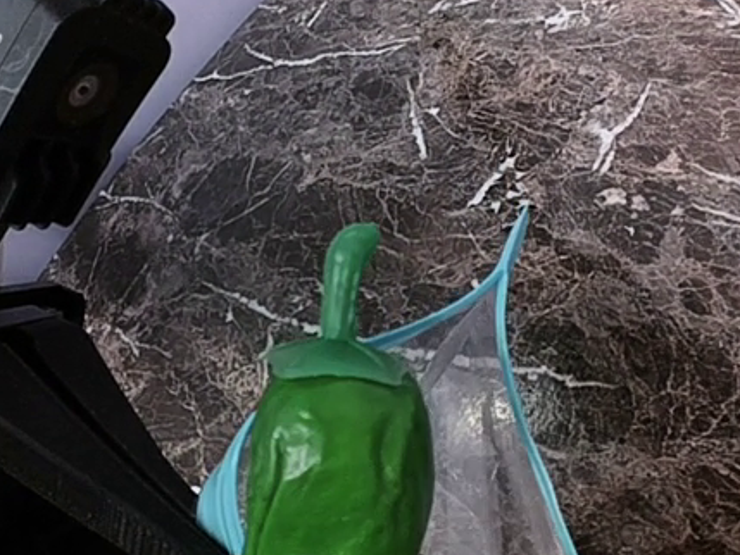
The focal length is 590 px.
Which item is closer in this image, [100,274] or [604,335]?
[604,335]

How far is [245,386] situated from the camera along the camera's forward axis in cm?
33.2

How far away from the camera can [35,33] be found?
3.19 inches

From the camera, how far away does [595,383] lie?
237mm

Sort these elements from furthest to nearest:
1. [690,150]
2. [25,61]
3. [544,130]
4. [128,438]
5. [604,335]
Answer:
[544,130] → [690,150] → [604,335] → [128,438] → [25,61]

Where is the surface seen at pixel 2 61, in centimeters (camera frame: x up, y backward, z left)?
(3.8, -8.3, 6.2)

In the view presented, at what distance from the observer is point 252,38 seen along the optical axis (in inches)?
22.89

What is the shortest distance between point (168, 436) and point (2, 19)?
0.303 metres

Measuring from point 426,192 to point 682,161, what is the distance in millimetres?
146

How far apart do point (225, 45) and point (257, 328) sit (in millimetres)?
402

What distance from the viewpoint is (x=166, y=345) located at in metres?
0.389

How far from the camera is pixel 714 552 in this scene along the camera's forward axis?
17.7 cm

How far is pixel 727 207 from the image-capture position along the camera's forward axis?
0.796 feet

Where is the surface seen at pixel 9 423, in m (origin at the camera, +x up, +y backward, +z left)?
(-0.026, -0.090, 0.064)

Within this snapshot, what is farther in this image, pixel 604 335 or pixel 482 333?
pixel 482 333

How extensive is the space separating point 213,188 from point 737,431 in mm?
400

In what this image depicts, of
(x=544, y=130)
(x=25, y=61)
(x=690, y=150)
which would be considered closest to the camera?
(x=25, y=61)

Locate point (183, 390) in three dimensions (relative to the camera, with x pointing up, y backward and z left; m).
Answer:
(-0.072, -0.356, 0.117)

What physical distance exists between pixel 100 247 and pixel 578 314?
432 millimetres

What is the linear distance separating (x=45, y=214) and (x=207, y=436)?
0.246 m

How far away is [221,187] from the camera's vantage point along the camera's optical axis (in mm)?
456

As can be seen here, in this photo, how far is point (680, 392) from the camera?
0.709 feet

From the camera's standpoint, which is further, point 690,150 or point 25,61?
point 690,150
